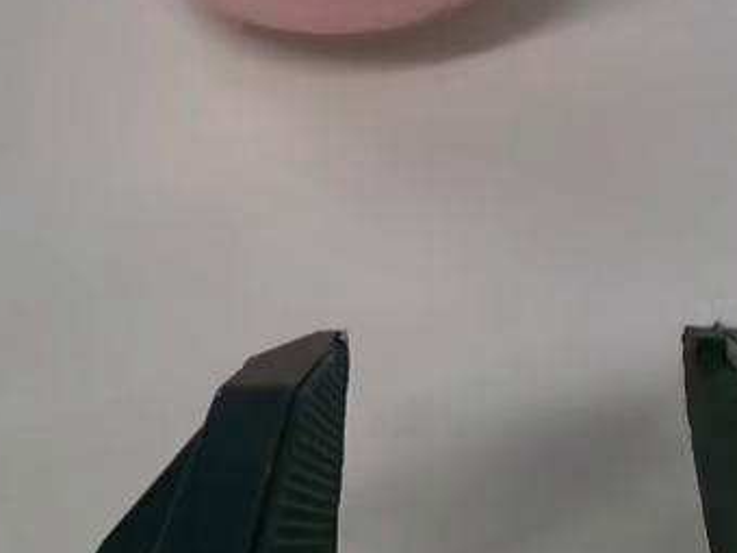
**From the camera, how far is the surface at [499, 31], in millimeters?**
223 mm

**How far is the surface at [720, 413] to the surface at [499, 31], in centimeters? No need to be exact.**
16 cm

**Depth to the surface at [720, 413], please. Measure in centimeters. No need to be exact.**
8 cm

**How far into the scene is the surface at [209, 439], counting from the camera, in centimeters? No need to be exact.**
7 cm

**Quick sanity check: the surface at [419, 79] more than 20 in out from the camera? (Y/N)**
N

